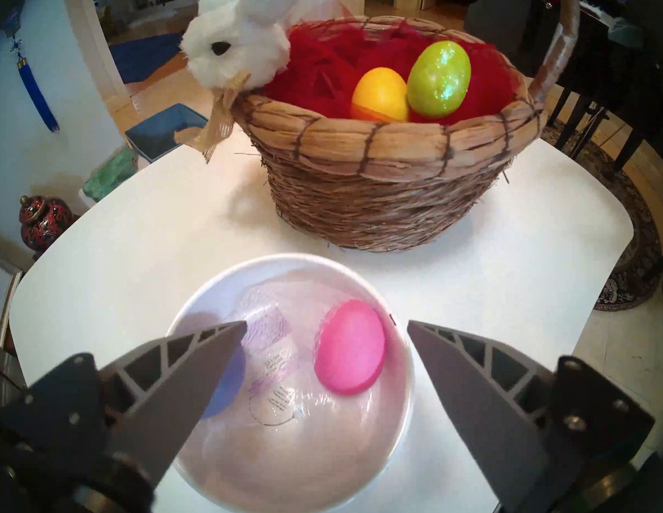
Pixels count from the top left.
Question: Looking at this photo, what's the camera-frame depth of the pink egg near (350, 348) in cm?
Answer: 14.0 centimetres

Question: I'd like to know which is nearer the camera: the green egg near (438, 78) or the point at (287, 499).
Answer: the point at (287, 499)

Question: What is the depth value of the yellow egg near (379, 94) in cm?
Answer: 15.3 centimetres

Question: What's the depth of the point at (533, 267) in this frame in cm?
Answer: 22.8 centimetres

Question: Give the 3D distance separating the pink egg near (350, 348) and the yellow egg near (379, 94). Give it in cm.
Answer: 14.6 centimetres

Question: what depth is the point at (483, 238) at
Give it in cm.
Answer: 24.5 centimetres

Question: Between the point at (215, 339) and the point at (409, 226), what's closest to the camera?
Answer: the point at (215, 339)

